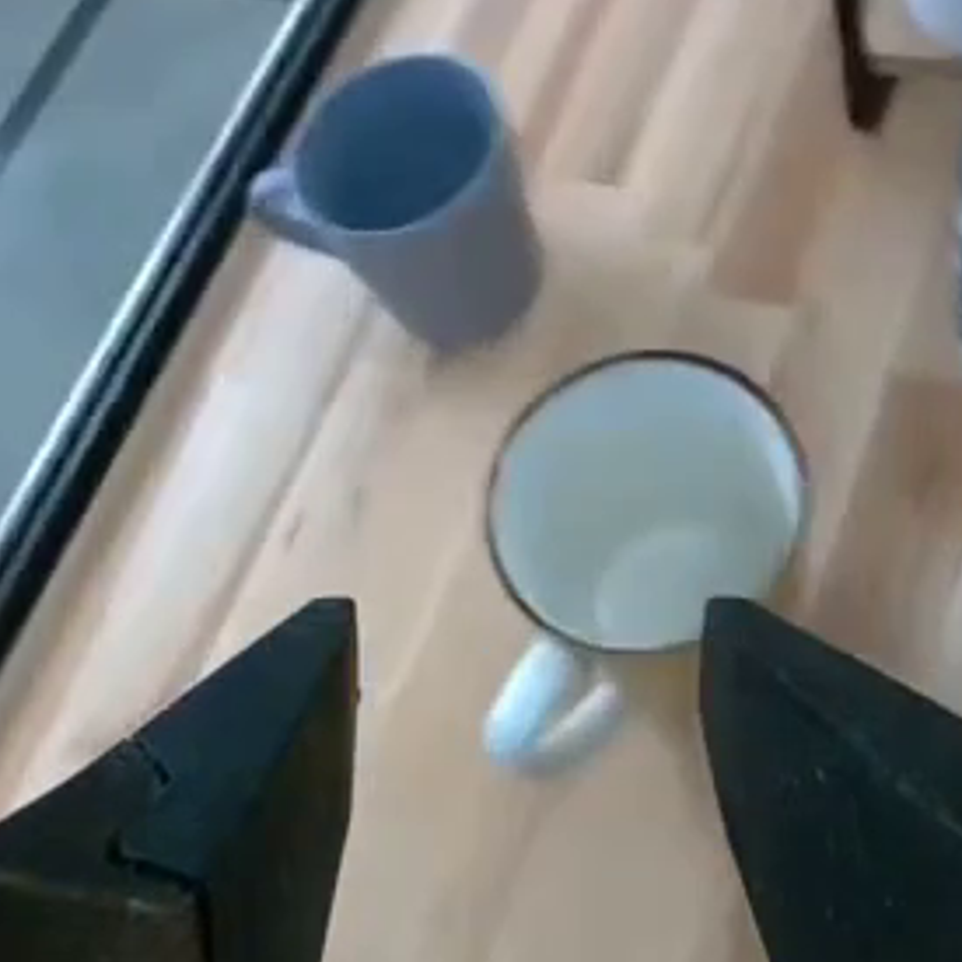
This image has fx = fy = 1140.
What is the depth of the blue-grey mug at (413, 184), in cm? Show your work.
True span ≈ 11.6 cm
Edge pixels: (323, 107), (536, 288)
Apparent span = sqrt((536 - 323)^2 + (288 - 107)^2) = 280 px
Distance = focal length * true span / apparent span = 1140 * 11.6 / 280 = 47.2 cm
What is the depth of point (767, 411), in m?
0.323
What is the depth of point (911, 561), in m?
0.406
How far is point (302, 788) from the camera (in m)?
0.078
